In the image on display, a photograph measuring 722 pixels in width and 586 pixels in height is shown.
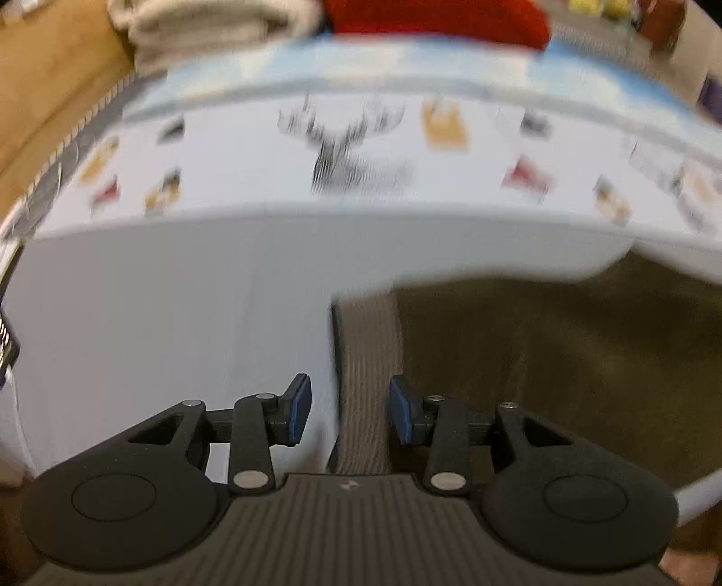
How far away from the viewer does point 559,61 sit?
636 millimetres

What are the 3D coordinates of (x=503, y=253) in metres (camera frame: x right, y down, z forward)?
(0.160, -0.051, 0.330)

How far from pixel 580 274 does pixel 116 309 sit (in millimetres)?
521

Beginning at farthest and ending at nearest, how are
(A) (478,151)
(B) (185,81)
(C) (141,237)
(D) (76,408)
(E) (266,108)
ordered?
(B) (185,81) > (E) (266,108) > (A) (478,151) > (C) (141,237) > (D) (76,408)

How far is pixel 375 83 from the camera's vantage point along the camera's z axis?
525 millimetres

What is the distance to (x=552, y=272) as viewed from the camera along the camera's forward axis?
0.316 m

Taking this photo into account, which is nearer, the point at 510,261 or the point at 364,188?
the point at 510,261

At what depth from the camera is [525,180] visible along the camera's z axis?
15.39 inches

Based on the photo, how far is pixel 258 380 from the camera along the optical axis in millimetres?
276

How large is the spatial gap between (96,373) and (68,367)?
0.053 metres

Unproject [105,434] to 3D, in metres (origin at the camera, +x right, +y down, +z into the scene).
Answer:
(-0.242, 0.131, 0.247)

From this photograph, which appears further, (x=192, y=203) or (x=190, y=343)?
(x=192, y=203)

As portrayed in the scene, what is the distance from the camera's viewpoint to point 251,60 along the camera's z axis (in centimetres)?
63.0

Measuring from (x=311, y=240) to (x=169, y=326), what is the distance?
6.75 inches

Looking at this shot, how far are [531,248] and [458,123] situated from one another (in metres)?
0.258

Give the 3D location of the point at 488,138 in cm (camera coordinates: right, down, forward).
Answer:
(20.7, -24.8, 44.1)

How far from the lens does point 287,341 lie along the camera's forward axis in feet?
0.958

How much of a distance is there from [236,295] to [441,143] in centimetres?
34.4

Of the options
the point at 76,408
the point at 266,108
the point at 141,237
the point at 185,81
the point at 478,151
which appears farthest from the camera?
the point at 185,81

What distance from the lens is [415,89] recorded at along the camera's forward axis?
20.28 inches

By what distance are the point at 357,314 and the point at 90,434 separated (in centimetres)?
29.7

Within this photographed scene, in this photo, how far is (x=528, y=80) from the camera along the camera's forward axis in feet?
1.837
